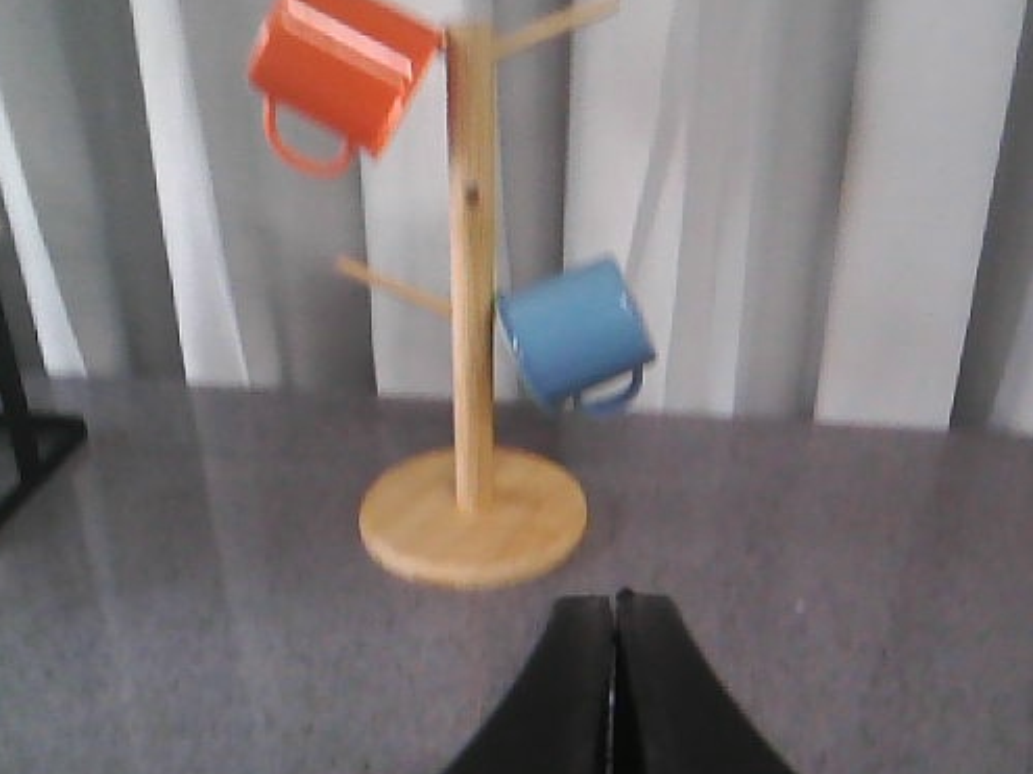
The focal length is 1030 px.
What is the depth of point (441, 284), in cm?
67.8
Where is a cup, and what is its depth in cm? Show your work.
Pixel: (577, 332)
Opposite edges: (519, 368), (640, 322)
Span in the image = sqrt((640 - 519)**2 + (368 - 322)**2) = 129 px
Physical span ~ 6.7 cm
Distance from the camera = focal length * physical span / span in the image = 1030 * 6.7 / 129 = 53.5 cm
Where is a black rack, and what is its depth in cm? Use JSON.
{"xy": [15, 445], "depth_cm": 58.7}
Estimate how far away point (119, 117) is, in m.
0.672
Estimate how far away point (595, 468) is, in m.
0.669
